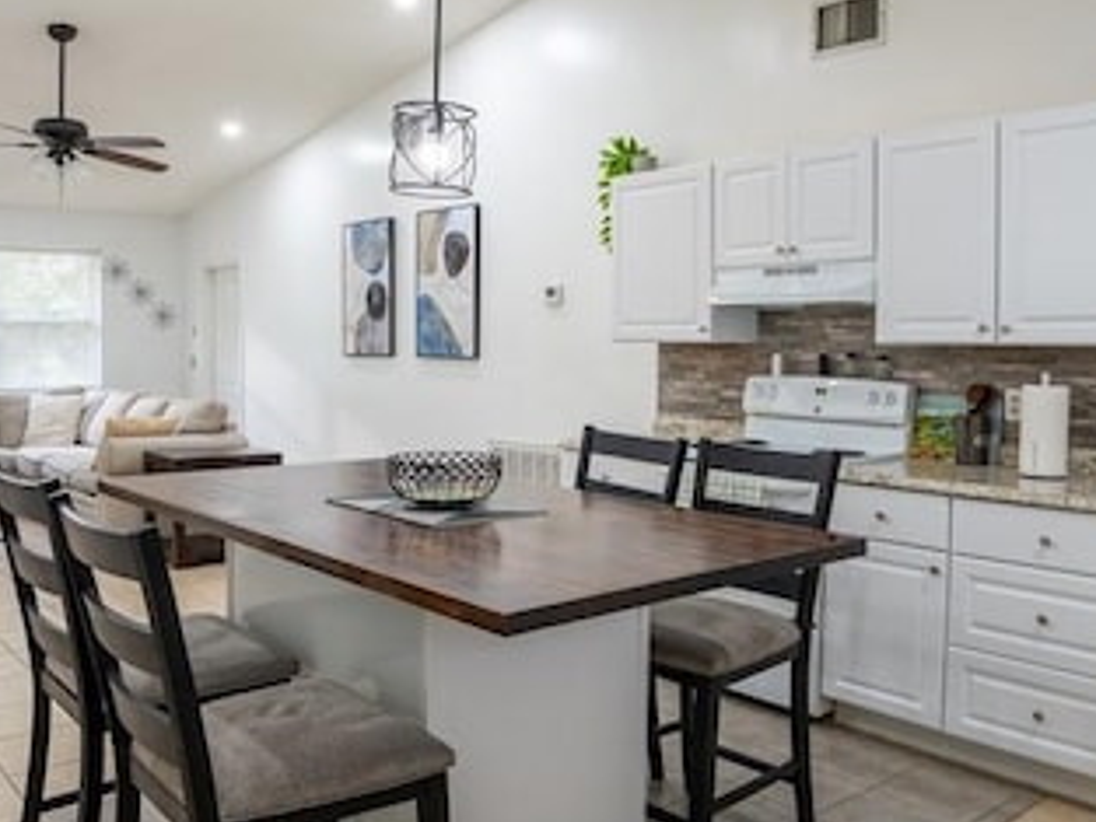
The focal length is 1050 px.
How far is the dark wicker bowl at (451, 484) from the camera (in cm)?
251.6
